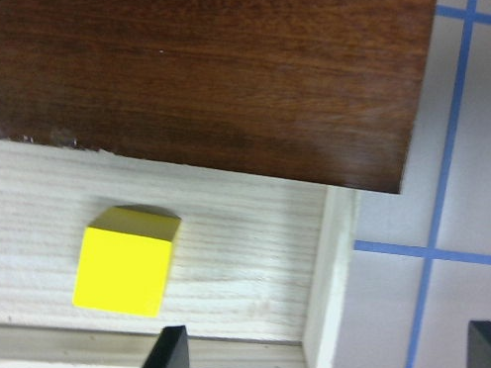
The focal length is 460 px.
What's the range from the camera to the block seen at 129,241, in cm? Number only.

27.2

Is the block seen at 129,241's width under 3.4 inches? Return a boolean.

True

